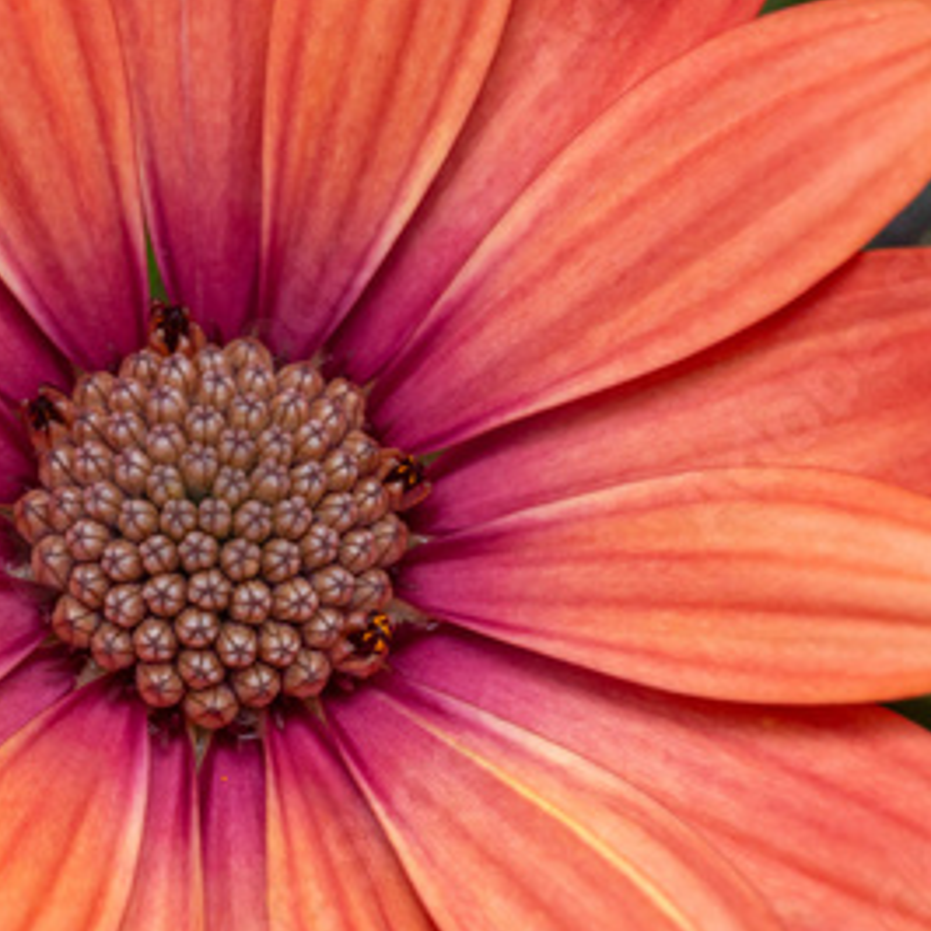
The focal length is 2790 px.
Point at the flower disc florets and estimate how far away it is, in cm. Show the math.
Location: (218, 523)
Edges: (47, 390), (379, 663)
Span in pixels = sqrt((379 - 47)**2 + (663 - 390)**2) = 430 px
True span ~ 1.5 cm
Depth = focal length * true span / span in pixels = 2790 * 1.5 / 430 = 9.7 cm
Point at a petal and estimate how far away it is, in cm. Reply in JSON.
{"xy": [750, 589], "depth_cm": 8.7}
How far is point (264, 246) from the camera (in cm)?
9.4
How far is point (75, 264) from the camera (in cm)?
9.2
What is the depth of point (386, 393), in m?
0.096
